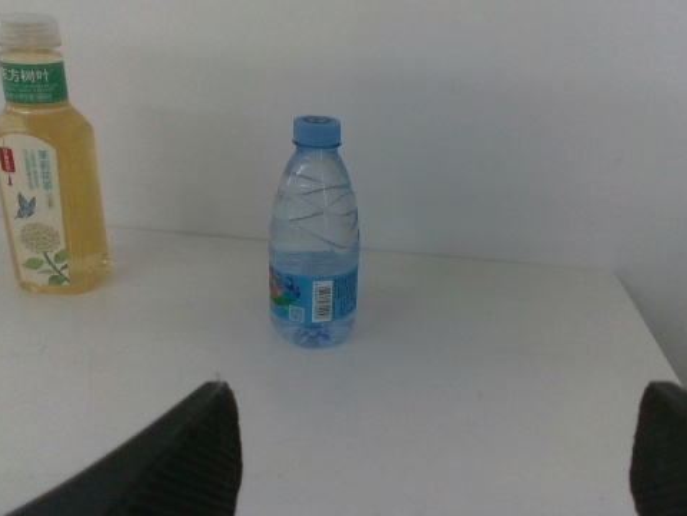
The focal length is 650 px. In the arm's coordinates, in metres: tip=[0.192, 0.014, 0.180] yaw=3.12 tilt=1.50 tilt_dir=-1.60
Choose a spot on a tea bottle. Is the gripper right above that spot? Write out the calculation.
Tea bottle: at (43, 158)
Going straight down, the gripper lands: below the image
Gap right in the image ≈ -0.258 m
Gap up in the image ≈ 0.355 m
Image right, in the arm's axes = (cos(yaw), sin(yaw)) = (cos(3.12), sin(3.12)) = (-1.000, 0.022)
Image up, in the arm's axes = (-sin(yaw), cos(yaw)) = (-0.022, -1.000)
Move = gap right · image right + gap up · image up = -0.258 · (-1.000, 0.022) + 0.355 · (-0.022, -1.000) = (0.250, -0.361) m
New position = tip + move = (0.192, 0.014) + (0.250, -0.361) = (0.442, -0.347) m
Length of the move = √(0.250² + (-0.361)²) = 0.439 m
Lined up (within 0.02 m)? 0.439 ≥ 0.02, so no
